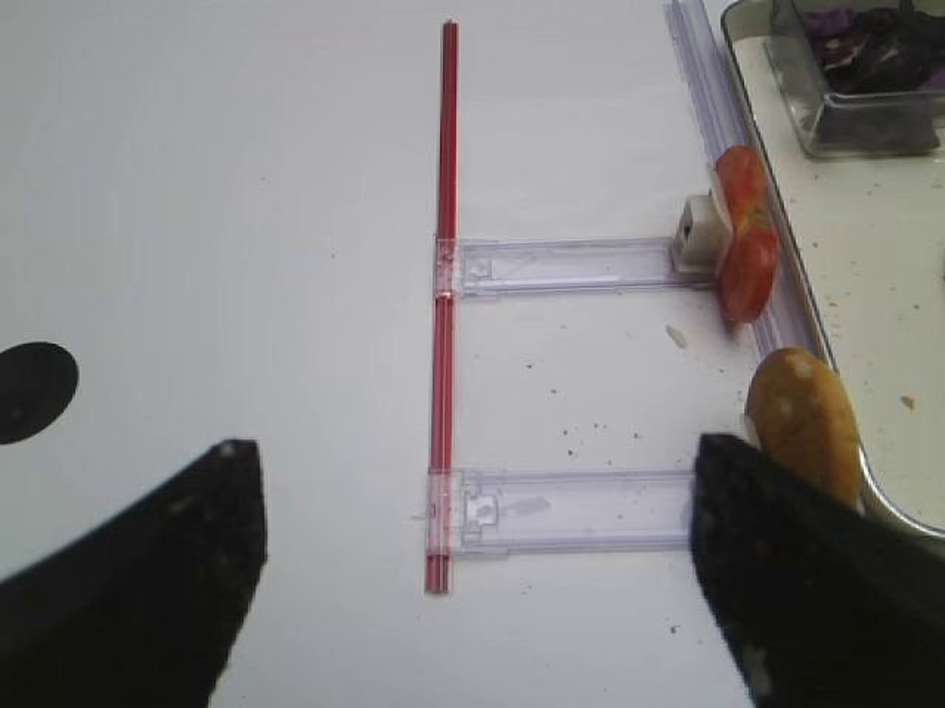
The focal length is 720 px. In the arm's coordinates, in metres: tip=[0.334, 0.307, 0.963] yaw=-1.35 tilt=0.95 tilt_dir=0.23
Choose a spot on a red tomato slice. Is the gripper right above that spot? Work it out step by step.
Red tomato slice: pixel (746, 279)
Spot straight below the gripper: (484, 668)
Error right in the image ~ 0.128 m
Error up in the image ~ 0.160 m
Image right, in the arm's axes = (cos(yaw), sin(yaw)) = (cos(-1.35), sin(-1.35)) = (0.219, -0.976)
Image up, in the arm's axes = (-sin(yaw), cos(yaw)) = (0.976, 0.219)
Move = error right * image right + error up * image up = 0.128 * (0.219, -0.976) + 0.160 * (0.976, 0.219) = (0.184, -0.090) m
Target = tip + move = (0.334, 0.307) + (0.184, -0.090) = (0.518, 0.217) m
Distance to move = sqrt(0.184**2 + (-0.090)**2) = 0.205 m
Lined up (within 0.02 m)? 0.205 >= 0.02, so no
